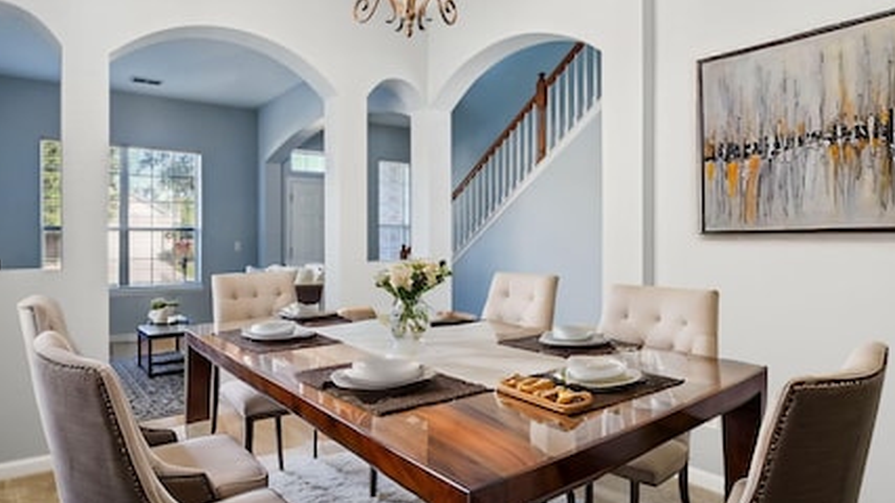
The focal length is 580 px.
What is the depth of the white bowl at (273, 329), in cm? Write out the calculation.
Opposite edges: (245, 331), (295, 330)
Actual size: about 19.1 cm
Size in pixels = sqrt((295 - 245)^2 + (331 - 330)^2) = 50 px
Distance from the camera = focal length * actual size / size in pixels = 580 * 19.1 / 50 = 221.6 cm
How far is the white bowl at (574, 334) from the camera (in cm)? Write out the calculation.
Opposite edges: (550, 333), (597, 333)
Actual size: about 17.0 cm
Size in pixels = 597 - 550 = 47 px
Distance from the camera = focal length * actual size / size in pixels = 580 * 17.0 / 47 = 209.8 cm
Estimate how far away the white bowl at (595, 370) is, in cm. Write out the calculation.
Opposite edges: (563, 369), (628, 369)
Actual size: about 17.3 cm
Size in pixels = 628 - 563 = 65 px
Distance from the camera = focal length * actual size / size in pixels = 580 * 17.3 / 65 = 154.4 cm
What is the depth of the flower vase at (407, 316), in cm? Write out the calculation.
Opposite edges: (409, 300), (409, 339)
Actual size: about 13.8 cm
Size in pixels = 339 - 300 = 39 px
Distance from the camera = focal length * actual size / size in pixels = 580 * 13.8 / 39 = 205.2 cm
